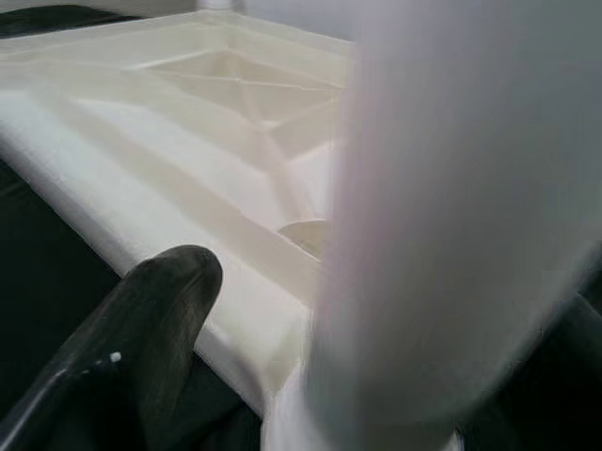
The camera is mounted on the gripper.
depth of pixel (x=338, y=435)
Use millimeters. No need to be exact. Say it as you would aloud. Sixty-seven millimetres
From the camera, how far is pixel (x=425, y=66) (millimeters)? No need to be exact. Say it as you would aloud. Fifty millimetres
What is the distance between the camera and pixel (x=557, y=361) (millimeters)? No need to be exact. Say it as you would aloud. Sixty-two millimetres
